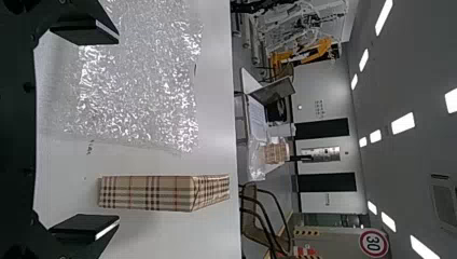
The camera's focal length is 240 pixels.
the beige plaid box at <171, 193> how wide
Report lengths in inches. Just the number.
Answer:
1.2
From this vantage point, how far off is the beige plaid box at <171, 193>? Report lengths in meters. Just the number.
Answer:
0.207
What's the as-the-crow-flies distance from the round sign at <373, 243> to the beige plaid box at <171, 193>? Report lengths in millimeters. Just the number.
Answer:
5047
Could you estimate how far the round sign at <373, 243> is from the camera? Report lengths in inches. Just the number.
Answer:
161.2
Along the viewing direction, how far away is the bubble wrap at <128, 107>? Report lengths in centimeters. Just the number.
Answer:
27.8
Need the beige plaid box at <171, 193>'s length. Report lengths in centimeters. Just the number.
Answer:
13.9
